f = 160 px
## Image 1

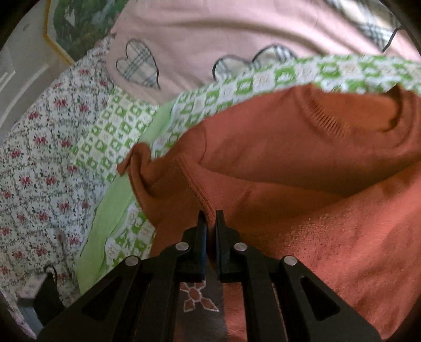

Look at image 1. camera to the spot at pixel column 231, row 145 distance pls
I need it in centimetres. Its depth is about 21.8 cm.
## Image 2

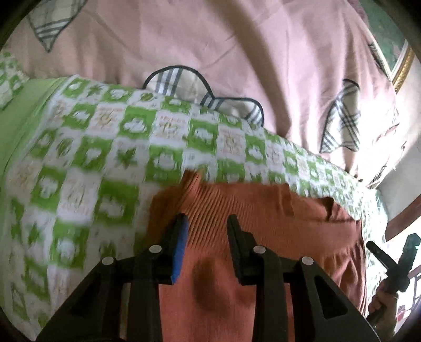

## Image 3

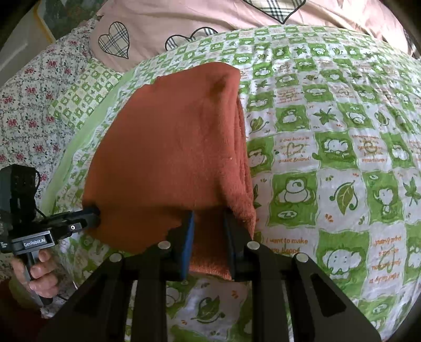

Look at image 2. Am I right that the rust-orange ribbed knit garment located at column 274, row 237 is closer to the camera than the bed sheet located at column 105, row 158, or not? no
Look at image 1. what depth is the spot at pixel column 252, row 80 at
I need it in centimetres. 25.7 cm.
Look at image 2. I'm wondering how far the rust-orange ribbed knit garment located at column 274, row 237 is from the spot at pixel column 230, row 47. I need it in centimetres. Around 25.0 cm.
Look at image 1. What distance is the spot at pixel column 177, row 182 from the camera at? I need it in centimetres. The spot at pixel column 177, row 182 sits about 24.6 cm away.
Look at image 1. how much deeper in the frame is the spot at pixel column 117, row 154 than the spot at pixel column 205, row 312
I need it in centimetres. by 36.8 cm
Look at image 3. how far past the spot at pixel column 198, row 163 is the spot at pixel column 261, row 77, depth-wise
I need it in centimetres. The spot at pixel column 261, row 77 is farther by 9.2 cm.
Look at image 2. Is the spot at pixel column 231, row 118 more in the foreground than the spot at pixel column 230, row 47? no
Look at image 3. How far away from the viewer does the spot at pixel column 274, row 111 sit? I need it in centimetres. 17.0 cm.
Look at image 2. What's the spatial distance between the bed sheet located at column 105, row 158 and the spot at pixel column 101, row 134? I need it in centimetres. Roughly 3.3 cm.
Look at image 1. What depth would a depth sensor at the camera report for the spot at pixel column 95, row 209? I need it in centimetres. 45.9 cm.
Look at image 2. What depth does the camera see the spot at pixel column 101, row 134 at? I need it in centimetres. Around 15.3 cm.
